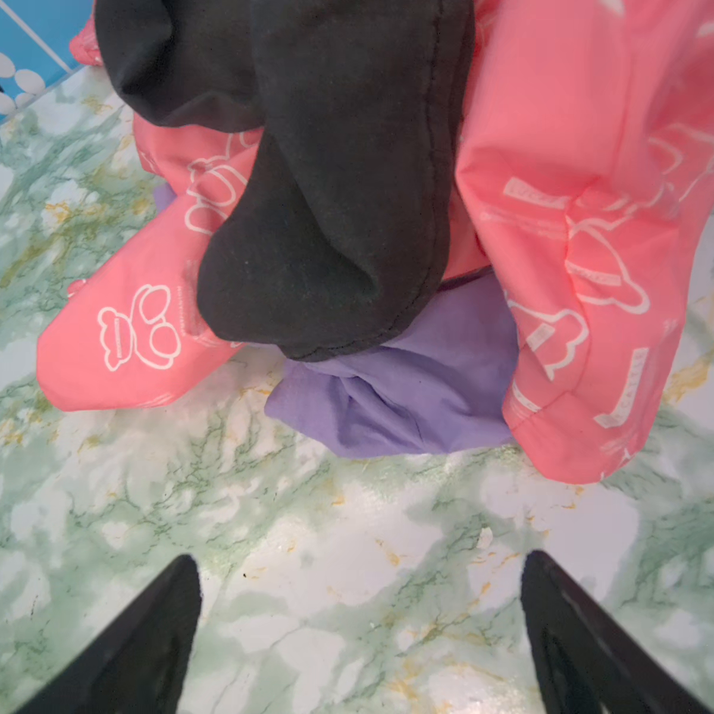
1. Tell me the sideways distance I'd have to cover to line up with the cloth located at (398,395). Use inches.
It's 1.0 in to the right.
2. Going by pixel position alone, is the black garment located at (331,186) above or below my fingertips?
The black garment located at (331,186) appears above the fingertips in the photo.
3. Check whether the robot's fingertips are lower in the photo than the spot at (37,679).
No.
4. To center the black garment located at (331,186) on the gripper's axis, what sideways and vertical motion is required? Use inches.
It's 0.3 in to the left and 2.7 in up in the gripper's frame.
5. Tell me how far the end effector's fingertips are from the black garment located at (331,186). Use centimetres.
12.5 cm, roughly.
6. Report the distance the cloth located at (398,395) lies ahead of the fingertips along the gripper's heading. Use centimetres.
I'd say 12.3 cm.
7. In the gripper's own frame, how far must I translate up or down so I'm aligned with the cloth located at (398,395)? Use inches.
In the gripper's frame, the vertical correction needed to align with the cloth located at (398,395) is 1.3 in down.
